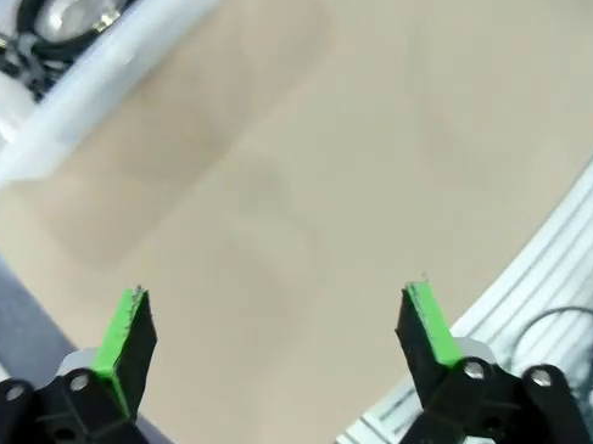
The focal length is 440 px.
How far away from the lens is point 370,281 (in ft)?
1.283

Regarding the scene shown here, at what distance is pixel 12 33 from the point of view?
1.173 ft

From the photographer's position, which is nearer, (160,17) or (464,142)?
(160,17)

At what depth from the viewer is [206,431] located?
1.286ft

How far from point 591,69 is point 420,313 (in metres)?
0.437

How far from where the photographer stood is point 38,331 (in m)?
1.292

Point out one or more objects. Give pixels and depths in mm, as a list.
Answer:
- coil [76,5]: 369 mm

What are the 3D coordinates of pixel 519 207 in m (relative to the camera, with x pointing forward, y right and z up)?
(0.391, 0.216, 0.014)

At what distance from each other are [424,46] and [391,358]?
11.65 inches

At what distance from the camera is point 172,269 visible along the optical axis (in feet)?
1.279

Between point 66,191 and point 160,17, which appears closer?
point 160,17

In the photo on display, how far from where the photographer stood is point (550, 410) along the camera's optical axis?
8.3 cm

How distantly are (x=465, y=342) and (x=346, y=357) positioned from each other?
0.962 feet

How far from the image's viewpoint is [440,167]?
390 mm

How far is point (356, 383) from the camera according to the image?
1.287 ft

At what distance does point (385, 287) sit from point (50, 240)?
0.325m

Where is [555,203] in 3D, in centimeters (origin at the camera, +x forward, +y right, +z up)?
(39.1, 26.1, 1.8)
